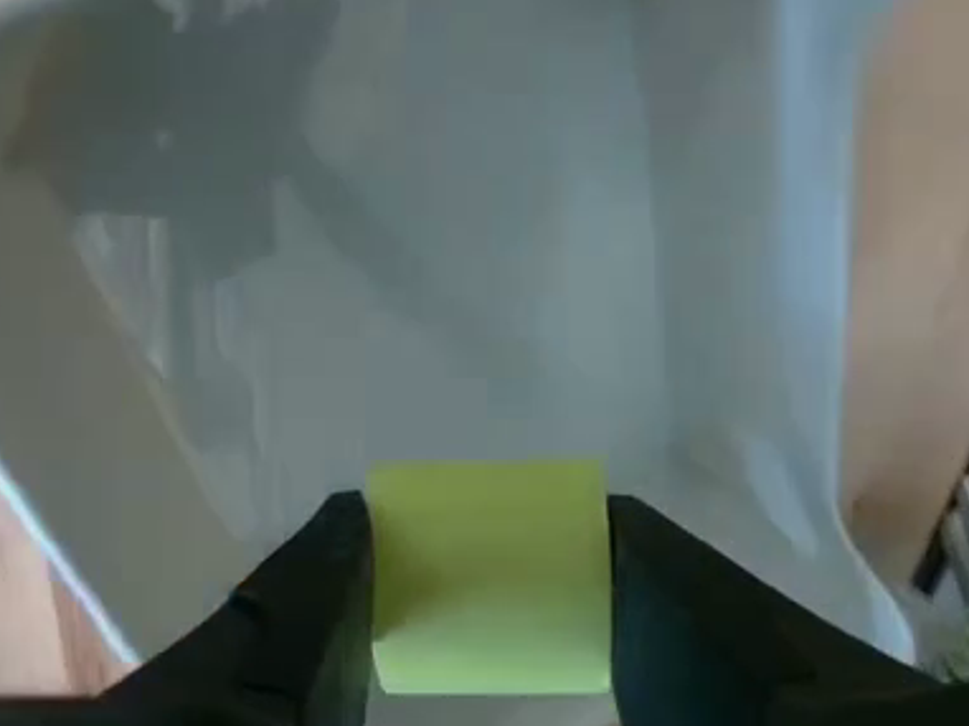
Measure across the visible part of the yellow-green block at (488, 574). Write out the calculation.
True span: about 2.8 cm
Opposite edges: (487, 464), (491, 695)
Span in the image = sqrt((491 - 487)^2 + (695 - 464)^2) = 231 px
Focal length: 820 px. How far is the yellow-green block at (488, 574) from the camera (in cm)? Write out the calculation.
Depth = focal length * true span / span in the image = 820 * 2.8 / 231 = 9.9 cm
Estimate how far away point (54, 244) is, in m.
0.148
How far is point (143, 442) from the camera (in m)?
0.171
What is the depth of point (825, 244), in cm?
21.2
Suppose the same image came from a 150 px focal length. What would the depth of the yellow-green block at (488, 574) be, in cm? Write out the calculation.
Depth = focal length * true span / span in the image = 150 * 2.8 / 231 = 1.8 cm
